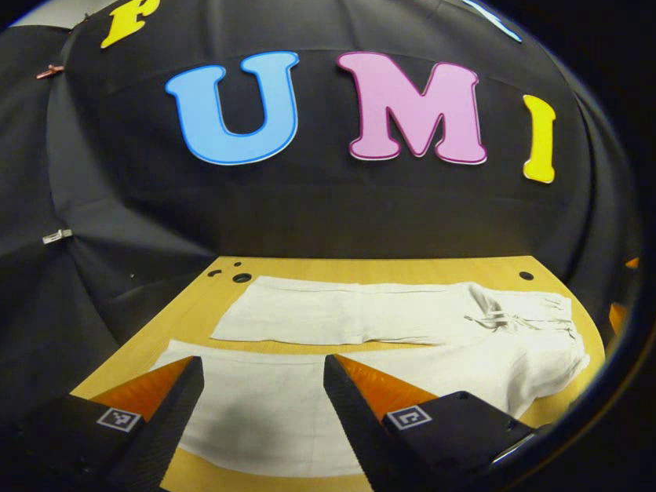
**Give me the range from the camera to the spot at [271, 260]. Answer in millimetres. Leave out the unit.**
717

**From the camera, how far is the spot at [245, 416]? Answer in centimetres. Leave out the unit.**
25

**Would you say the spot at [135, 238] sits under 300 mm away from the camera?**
no

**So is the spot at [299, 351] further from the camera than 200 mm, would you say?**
yes

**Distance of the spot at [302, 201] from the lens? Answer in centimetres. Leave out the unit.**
59

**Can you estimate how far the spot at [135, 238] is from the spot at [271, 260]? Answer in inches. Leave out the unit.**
17

